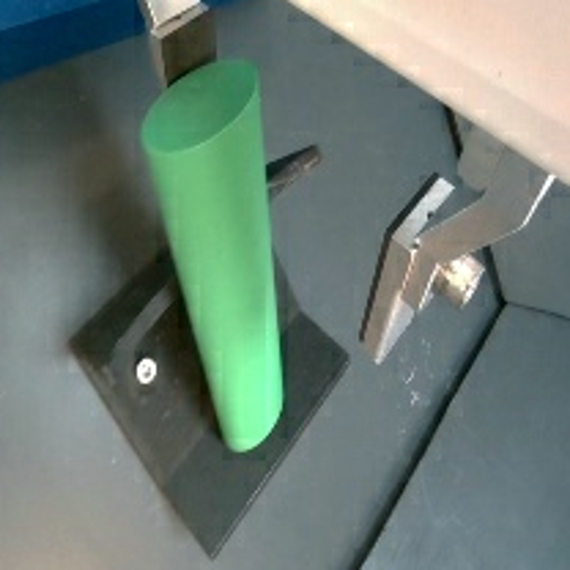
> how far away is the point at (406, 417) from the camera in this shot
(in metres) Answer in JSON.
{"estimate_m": 0.358}
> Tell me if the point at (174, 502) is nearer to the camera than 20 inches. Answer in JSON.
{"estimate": true}
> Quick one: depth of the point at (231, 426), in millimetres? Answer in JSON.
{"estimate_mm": 219}
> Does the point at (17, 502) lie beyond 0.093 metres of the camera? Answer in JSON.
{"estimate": true}
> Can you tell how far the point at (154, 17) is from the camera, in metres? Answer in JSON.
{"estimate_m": 0.131}
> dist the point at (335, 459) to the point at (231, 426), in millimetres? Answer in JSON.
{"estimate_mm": 118}
